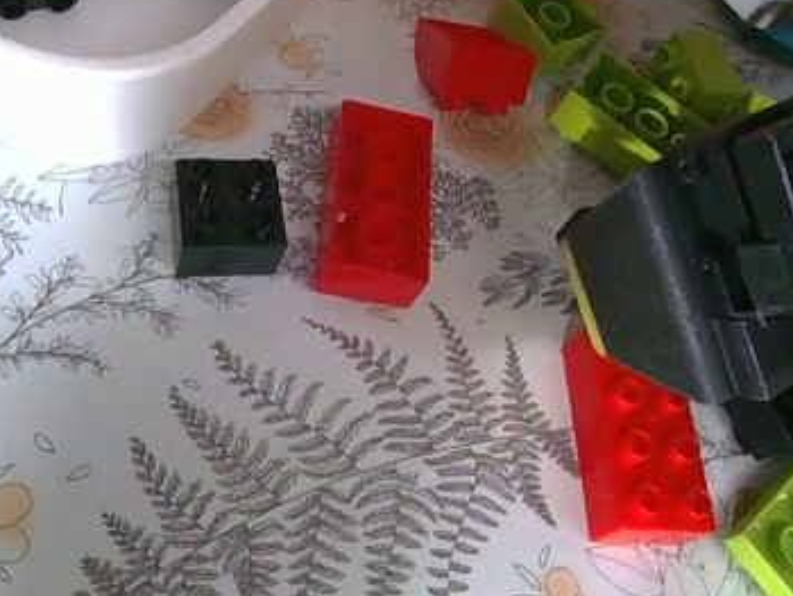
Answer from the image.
[request] Would sliding the loose black square seen at (227,216) leftward in the image start closing the horizontal gap to the long red brick seen at (377,200)?
[reply] no
[request] If the loose black square seen at (227,216) and the long red brick seen at (377,200) swapped places, which way would the loose black square seen at (227,216) have to move across the image, right or left?
[reply] right
